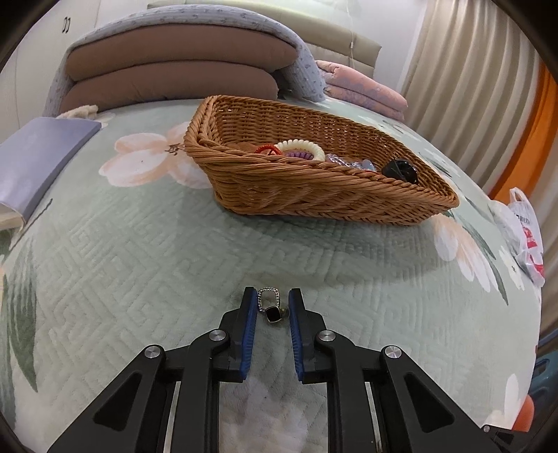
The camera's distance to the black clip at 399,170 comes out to 20 cm.
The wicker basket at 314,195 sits 16 cm from the camera.
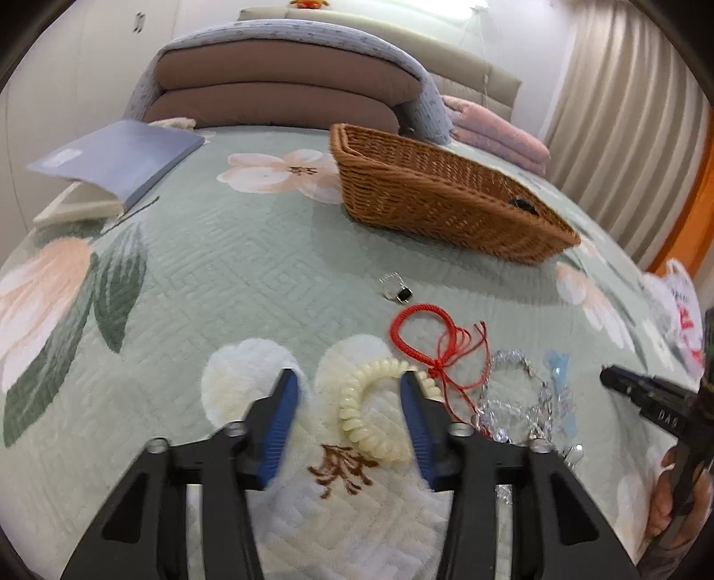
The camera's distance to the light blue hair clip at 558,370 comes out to 16 cm.
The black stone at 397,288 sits 19 cm from the camera.
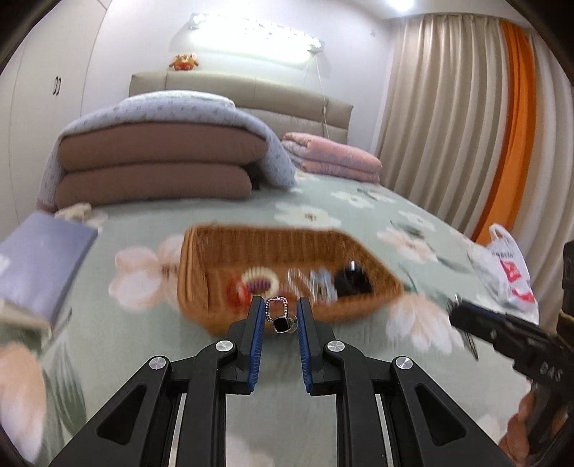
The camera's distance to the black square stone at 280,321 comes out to 12 cm.
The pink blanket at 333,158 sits 127 cm from the camera.
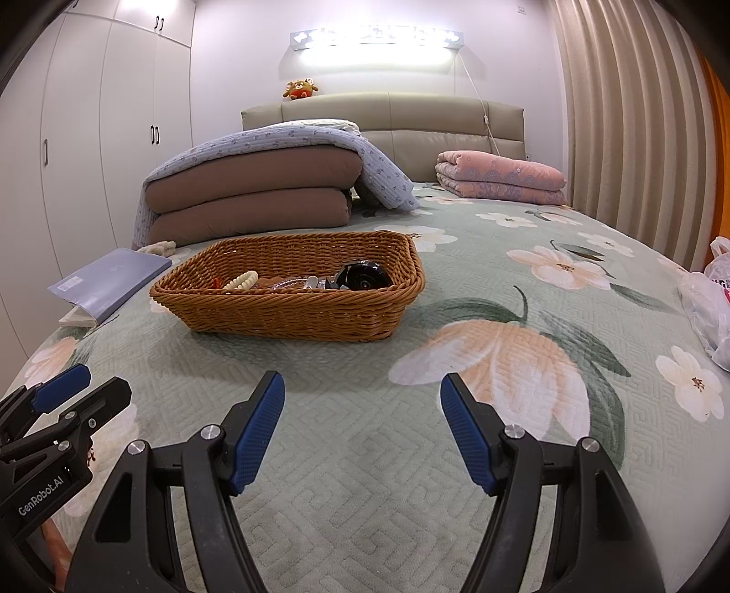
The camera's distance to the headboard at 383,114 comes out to 144 cm.
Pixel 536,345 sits 24 cm from the camera.
